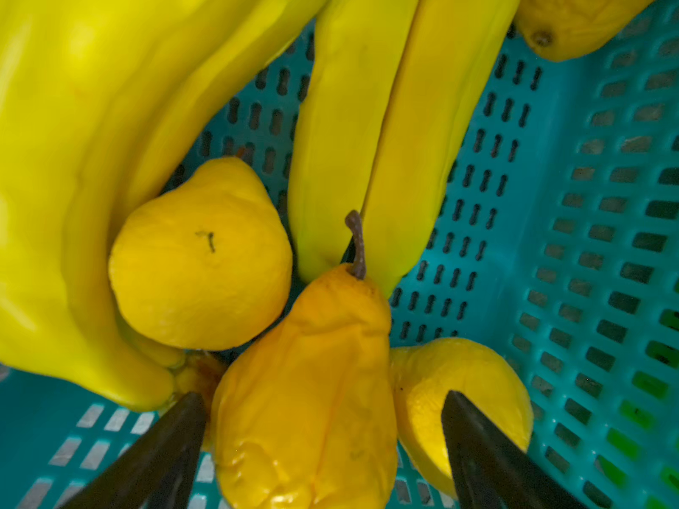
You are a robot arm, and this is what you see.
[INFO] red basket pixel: Not in this picture.
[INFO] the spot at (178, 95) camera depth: 2.8in.
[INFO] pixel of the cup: Not in frame.
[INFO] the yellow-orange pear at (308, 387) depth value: 3.3in.
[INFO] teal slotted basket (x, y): (572, 221)
